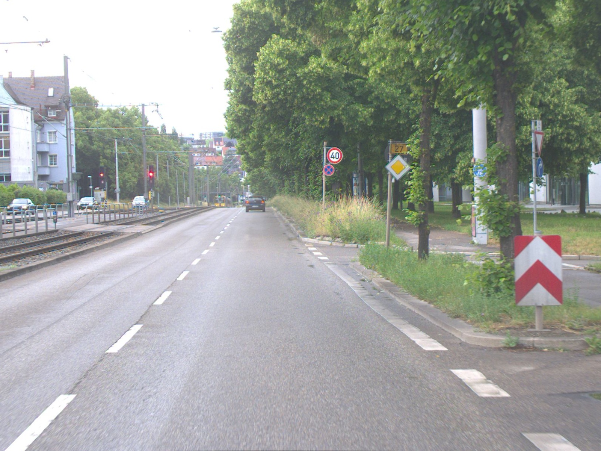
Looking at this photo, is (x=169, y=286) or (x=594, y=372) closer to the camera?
(x=594, y=372)

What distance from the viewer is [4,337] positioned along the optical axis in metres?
13.8

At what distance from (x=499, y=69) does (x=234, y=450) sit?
973 cm

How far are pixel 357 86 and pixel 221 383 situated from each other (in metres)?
43.5

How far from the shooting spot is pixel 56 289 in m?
20.7

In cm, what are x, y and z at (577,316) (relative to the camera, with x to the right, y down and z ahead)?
(301, 98, 1409)

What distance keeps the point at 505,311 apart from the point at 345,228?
94.4 ft

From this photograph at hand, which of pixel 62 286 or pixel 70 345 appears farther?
pixel 62 286

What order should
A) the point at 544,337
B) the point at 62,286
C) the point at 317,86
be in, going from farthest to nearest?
the point at 317,86 > the point at 62,286 > the point at 544,337

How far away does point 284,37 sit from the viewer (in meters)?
50.3

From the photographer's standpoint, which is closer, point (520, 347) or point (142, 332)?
point (520, 347)

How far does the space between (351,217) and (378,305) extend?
76.5 feet

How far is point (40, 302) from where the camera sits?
18.2 metres

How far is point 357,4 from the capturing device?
89.8 feet

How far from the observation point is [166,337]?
14.1 metres

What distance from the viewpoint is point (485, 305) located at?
14.9 m

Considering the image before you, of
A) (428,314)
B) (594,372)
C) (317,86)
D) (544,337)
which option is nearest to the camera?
(594,372)

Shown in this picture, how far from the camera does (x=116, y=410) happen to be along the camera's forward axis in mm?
9026

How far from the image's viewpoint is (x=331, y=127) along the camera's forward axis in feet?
174

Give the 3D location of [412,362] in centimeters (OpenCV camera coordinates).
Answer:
(104, 126, 1192)

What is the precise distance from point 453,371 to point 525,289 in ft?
18.3

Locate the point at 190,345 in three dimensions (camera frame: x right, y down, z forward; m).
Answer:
(-1.13, 1.22, 13.12)

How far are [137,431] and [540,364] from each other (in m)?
4.71
